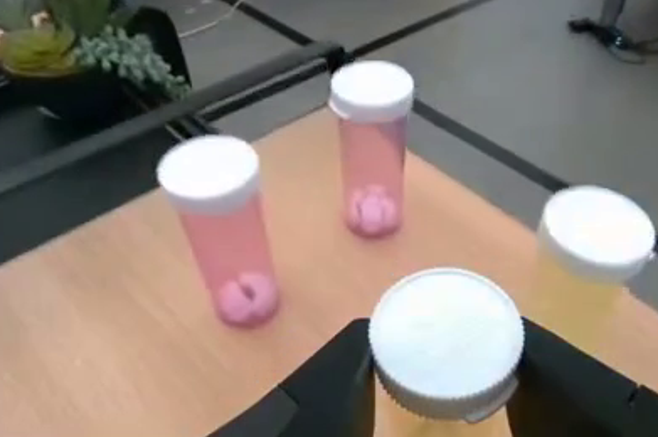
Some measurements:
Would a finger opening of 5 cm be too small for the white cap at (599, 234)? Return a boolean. False
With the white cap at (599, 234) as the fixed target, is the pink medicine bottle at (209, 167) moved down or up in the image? down
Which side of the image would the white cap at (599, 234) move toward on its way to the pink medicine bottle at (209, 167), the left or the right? left
